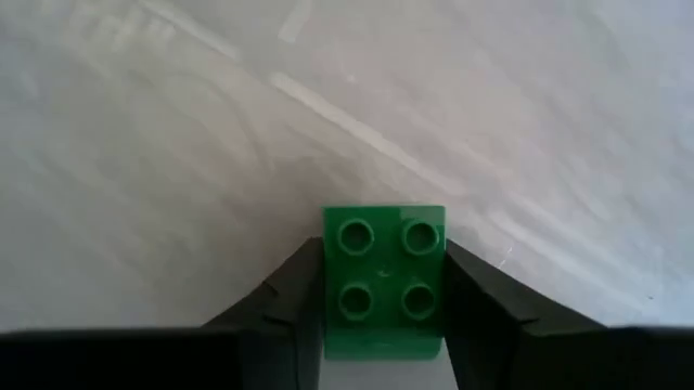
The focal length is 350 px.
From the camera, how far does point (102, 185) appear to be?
0.101 metres

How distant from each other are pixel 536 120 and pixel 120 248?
5.31 inches

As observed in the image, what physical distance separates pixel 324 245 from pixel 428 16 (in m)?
0.079

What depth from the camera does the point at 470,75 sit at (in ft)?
0.371

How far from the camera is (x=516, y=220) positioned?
0.377ft

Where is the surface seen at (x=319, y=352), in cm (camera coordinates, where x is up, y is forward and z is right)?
(-3.5, 7.7, -0.5)

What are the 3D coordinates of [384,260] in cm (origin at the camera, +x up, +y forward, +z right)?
(-1.7, 9.0, 1.0)

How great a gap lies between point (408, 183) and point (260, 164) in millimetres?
46

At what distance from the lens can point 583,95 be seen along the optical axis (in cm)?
11.7

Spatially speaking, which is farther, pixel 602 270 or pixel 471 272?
pixel 602 270

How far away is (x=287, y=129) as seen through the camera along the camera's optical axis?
0.107 metres

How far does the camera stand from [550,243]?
0.116 m

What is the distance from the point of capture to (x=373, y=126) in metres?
0.110

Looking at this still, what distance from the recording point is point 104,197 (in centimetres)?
10.1

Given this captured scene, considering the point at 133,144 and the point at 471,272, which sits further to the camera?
the point at 133,144

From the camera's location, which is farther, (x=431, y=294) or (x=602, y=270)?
(x=602, y=270)

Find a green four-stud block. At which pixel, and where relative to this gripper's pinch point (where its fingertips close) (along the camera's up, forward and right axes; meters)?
(383, 270), offset (-0.001, -0.020, -0.001)
